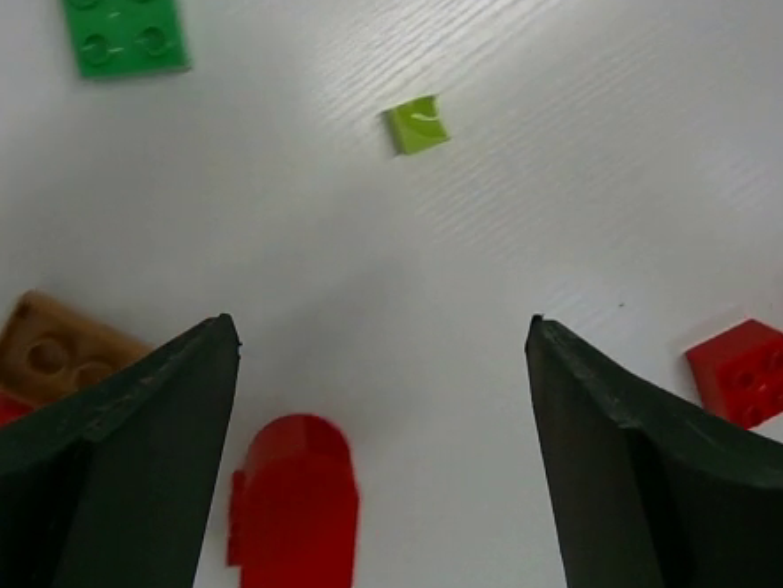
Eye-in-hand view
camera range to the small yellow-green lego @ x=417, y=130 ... 0.228 m
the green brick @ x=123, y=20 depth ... 0.198 m
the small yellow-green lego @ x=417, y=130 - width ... 0.017 m
